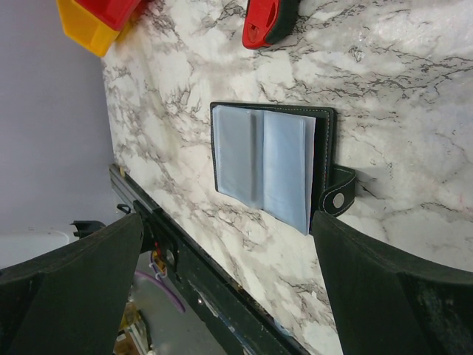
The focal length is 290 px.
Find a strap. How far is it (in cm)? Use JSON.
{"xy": [335, 200], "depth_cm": 18.9}
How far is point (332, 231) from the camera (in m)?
0.116
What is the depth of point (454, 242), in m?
0.163
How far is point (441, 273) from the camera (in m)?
0.067
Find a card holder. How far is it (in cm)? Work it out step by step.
Location: (261, 142)
Edges: (279, 218), (284, 105)
Size in pixels = sqrt((284 - 279)**2 + (218 - 105)**2) = 113 px
True size ~ 9.9 cm
Distance from the camera = focal length * true size / size in pixels = 290 * 9.9 / 113 = 25.4 cm
